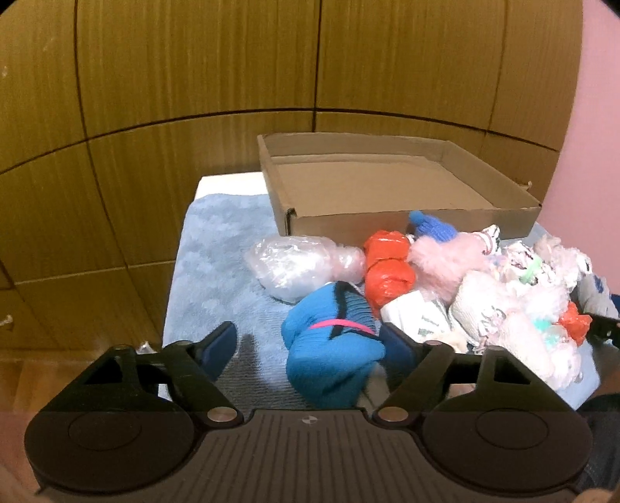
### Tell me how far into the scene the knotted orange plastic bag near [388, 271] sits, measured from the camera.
Close to 7.0 in.

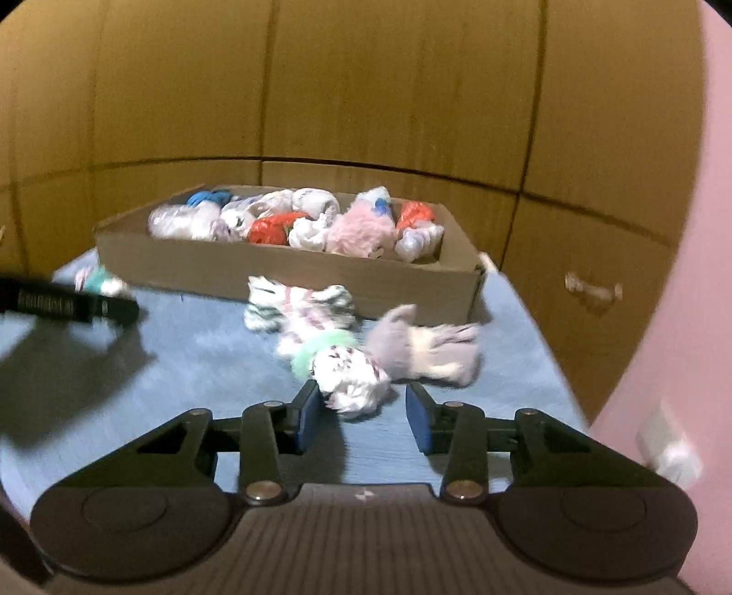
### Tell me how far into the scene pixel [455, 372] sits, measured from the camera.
Close to 7.0 in.

